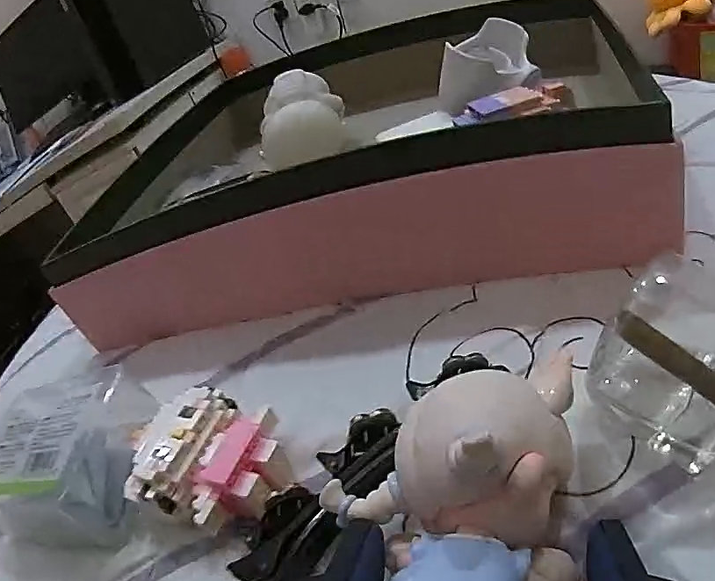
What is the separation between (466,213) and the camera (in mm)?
168

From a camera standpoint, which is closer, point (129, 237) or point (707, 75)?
point (129, 237)

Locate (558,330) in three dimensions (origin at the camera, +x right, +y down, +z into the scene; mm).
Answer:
(59, 11, 152)

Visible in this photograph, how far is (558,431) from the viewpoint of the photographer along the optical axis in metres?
0.101

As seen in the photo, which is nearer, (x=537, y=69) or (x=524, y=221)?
(x=524, y=221)

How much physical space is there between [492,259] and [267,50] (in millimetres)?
1392

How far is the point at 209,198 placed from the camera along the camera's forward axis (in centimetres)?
18.9

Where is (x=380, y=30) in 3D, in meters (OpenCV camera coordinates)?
(0.007, -0.182, 0.348)

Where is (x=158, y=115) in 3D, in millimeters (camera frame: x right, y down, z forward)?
(-451, -396, 1106)

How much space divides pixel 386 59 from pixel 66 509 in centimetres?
32.7

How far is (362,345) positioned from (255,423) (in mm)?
46

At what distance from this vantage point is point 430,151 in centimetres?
16.0

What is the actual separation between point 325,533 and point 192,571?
1.81 inches

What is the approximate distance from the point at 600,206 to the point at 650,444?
7.6 centimetres

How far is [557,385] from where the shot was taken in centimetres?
11.0

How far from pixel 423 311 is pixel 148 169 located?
0.221 meters

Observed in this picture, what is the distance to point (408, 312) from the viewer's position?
18.5cm

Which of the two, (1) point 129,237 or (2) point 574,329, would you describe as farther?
(1) point 129,237

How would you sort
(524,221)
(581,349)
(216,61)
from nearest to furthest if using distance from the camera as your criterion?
(581,349) → (524,221) → (216,61)

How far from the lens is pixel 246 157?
0.386 metres

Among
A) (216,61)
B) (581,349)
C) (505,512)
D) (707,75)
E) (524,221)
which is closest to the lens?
(505,512)

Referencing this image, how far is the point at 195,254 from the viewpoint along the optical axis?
0.673 ft

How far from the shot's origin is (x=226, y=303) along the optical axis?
218mm
